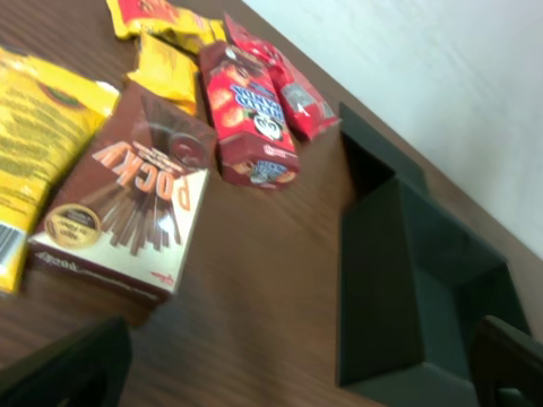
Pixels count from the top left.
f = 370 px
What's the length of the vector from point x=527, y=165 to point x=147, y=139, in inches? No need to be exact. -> Straight line: 28 in.
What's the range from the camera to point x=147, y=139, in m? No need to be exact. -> That's 0.25 m.
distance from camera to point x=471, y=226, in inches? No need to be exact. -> Looks like 25 in.
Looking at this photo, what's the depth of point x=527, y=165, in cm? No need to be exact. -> Approximately 67 cm.
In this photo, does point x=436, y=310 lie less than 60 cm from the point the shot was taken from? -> yes
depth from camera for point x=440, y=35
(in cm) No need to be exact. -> Its depth is about 55 cm.
